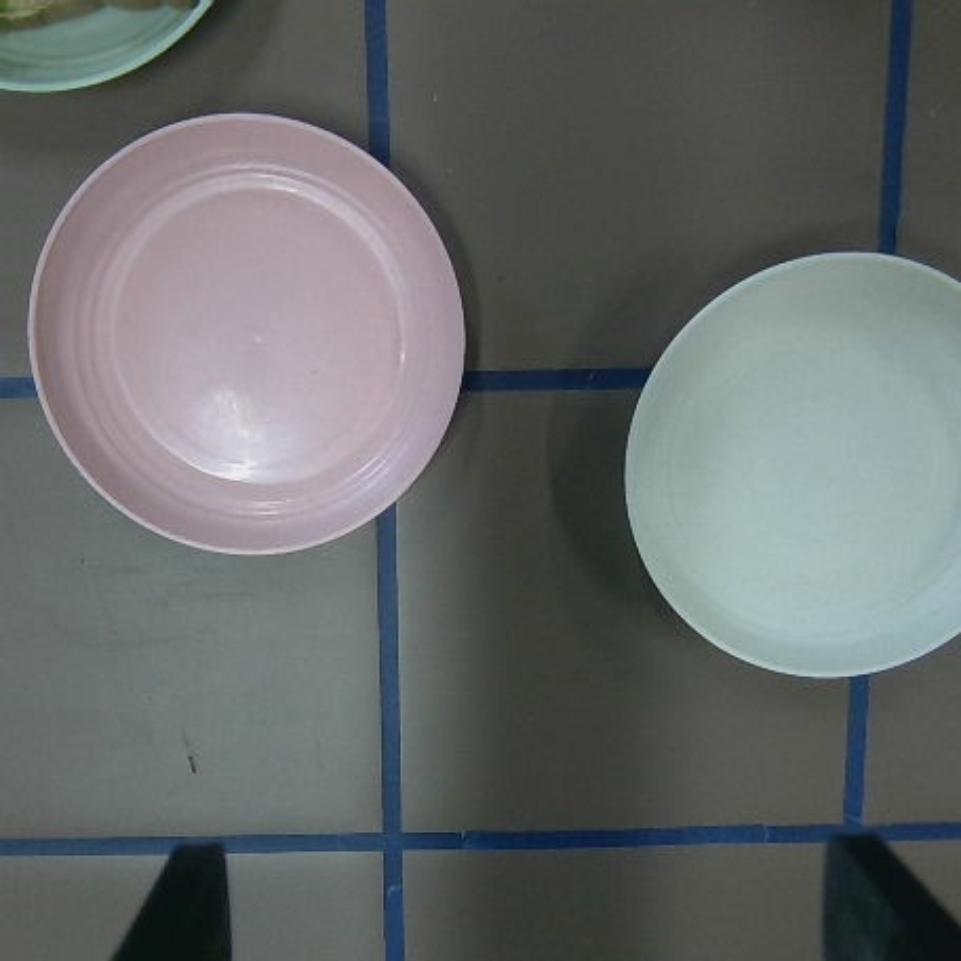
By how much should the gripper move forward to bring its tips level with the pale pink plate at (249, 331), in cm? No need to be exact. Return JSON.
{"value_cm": 33}
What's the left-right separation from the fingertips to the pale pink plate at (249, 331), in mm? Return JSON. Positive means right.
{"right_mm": -109}
